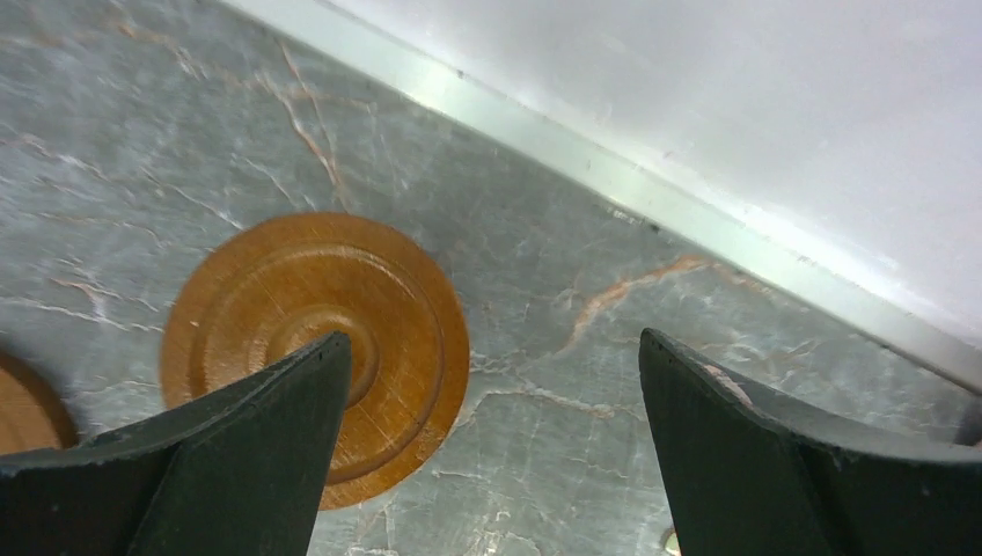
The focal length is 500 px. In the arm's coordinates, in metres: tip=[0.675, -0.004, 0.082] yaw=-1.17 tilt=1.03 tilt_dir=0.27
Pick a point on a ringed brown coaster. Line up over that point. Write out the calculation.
Ringed brown coaster: at (319, 272)
Spot straight below the gripper: (466, 343)
Gap right in the image ≈ -0.056 m
Gap up in the image ≈ 0.026 m
Image right, in the arm's axes = (cos(yaw), sin(yaw)) = (cos(-1.17), sin(-1.17)) = (0.390, -0.921)
Image up, in the arm's axes = (-sin(yaw), cos(yaw)) = (0.921, 0.390)
Move = gap right * image right + gap up * image up = -0.056 * (0.390, -0.921) + 0.026 * (0.921, 0.390) = (0.002, 0.062) m
Target = tip + move = (0.675, -0.004) + (0.002, 0.062) = (0.677, 0.058) m
Distance to move = sqrt(0.002^2 + 0.062^2) = 0.062 m
Already lined up (within 0.02 m)? 0.062 >= 0.02, so no
